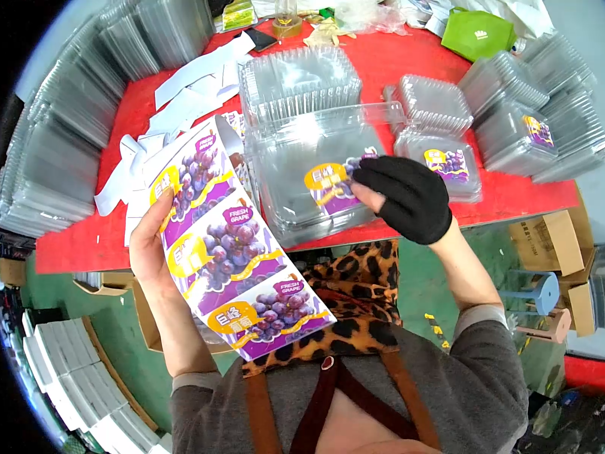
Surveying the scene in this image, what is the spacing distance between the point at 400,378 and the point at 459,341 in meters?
0.140

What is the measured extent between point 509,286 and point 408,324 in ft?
3.178

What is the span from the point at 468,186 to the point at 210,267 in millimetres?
501

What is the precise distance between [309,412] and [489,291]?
0.335 meters

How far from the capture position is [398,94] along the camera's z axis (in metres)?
0.434

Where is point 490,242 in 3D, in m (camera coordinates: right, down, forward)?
(1.475, 0.123, 1.390)

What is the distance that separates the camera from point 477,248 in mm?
1334

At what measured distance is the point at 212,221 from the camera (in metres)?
0.175

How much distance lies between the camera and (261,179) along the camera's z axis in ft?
1.091

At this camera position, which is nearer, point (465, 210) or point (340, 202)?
point (340, 202)

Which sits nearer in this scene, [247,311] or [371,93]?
[247,311]

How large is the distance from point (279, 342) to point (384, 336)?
147 millimetres

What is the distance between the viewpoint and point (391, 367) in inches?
8.12

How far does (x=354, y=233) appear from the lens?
45.3 cm

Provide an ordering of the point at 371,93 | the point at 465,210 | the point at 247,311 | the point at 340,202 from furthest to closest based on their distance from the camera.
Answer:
the point at 371,93, the point at 465,210, the point at 340,202, the point at 247,311

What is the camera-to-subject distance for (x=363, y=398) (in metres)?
0.167

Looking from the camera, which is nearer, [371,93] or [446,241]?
[446,241]

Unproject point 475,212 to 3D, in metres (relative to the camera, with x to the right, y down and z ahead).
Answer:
(0.407, -0.036, 0.440)

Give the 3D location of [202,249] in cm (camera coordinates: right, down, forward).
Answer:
(-8.4, 1.8, 18.1)

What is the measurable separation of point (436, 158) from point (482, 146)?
21.8cm

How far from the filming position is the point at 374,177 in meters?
0.240

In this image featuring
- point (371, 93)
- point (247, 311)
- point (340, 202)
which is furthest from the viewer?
point (371, 93)

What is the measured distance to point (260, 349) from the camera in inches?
8.26
